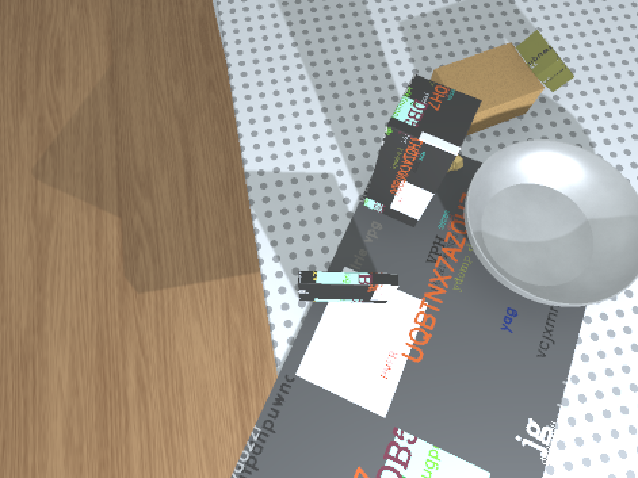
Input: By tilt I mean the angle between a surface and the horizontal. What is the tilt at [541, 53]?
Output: 46 degrees.
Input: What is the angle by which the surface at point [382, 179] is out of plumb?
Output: 0 degrees.
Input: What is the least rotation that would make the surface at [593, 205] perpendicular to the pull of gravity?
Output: 39 degrees.
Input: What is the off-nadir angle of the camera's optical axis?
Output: 21 degrees.
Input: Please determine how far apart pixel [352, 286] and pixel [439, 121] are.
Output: 159 mm.
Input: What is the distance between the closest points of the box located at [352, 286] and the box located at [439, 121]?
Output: 81 mm.
